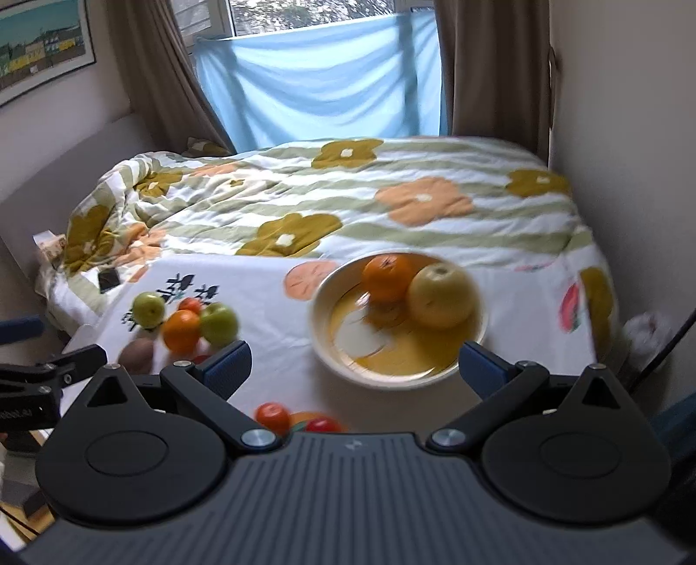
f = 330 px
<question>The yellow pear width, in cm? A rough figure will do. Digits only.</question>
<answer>8</answer>
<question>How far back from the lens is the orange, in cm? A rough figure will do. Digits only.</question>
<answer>37</answer>
